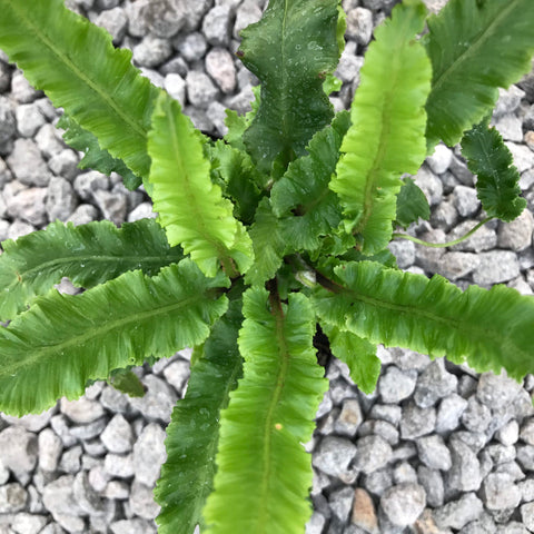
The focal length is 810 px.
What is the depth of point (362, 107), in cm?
25.2
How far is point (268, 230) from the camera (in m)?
0.327
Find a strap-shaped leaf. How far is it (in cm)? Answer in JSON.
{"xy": [193, 196], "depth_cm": 27.0}
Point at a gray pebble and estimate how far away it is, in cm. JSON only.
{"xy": [149, 454], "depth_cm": 39.6}
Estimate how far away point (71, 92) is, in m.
0.279
